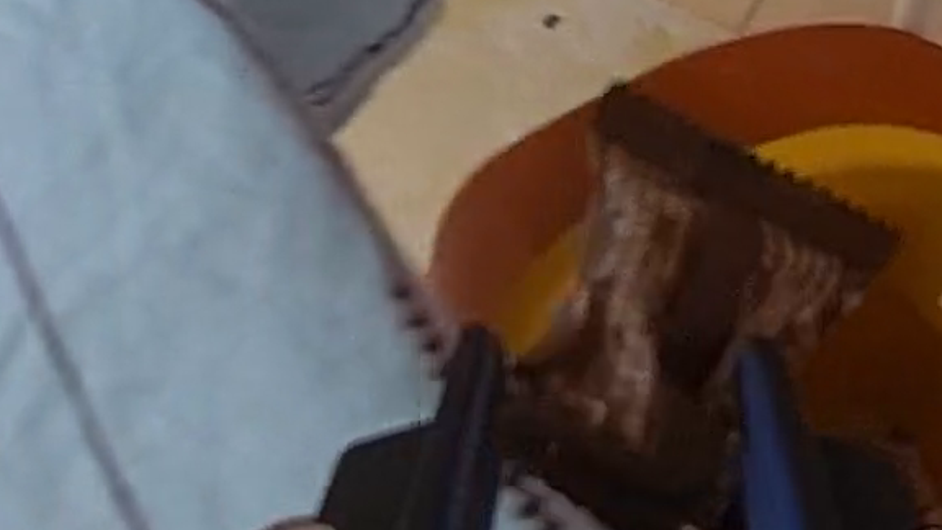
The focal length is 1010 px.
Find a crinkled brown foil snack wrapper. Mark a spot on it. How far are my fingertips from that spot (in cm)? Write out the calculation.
Where the fingertips would meet: pixel (617, 397), depth ≈ 13.1 cm
Crinkled brown foil snack wrapper: pixel (707, 254), depth ≈ 12.6 cm
Forward = object depth − fingertip depth = 12.6 − 13.1 = -0.5 cm
Right of the fingertips ≈ 1.1 cm
Down from the fingertips ≈ -2.0 cm
Straight-line distance = √(forward² + right² + down²) = √((-0.5)² + 1.1² + (-2.0)²) = 2.3 cm
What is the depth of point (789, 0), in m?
1.190
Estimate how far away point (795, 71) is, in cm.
64.2
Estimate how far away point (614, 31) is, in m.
1.175
